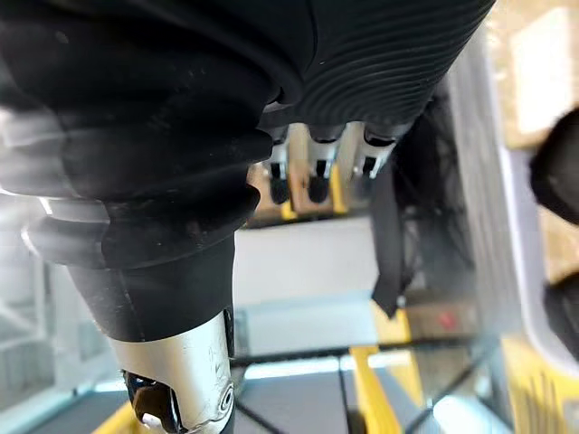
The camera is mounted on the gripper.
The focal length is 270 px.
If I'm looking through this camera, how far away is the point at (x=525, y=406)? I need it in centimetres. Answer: It's 82.2cm away.
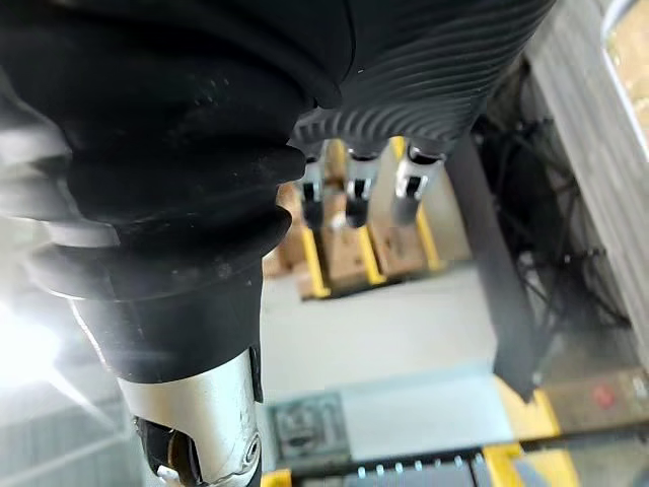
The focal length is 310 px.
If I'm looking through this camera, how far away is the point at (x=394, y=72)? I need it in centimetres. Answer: It's 6.4cm away.
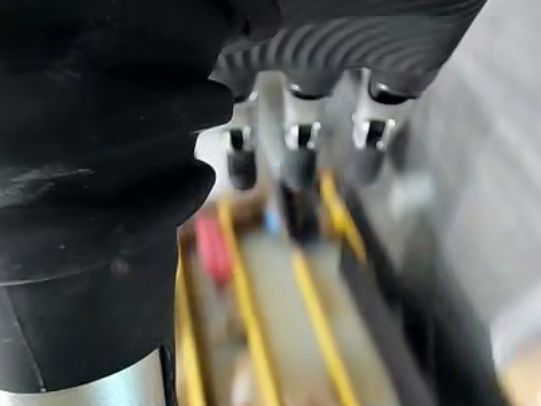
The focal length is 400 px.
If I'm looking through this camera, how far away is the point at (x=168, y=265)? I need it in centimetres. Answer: It's 7.3cm away.
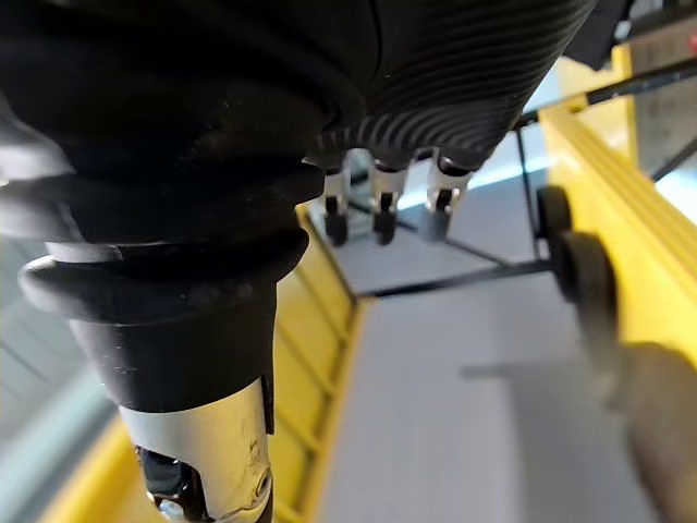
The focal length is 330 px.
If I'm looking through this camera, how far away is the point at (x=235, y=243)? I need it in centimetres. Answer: It's 6.1cm away.
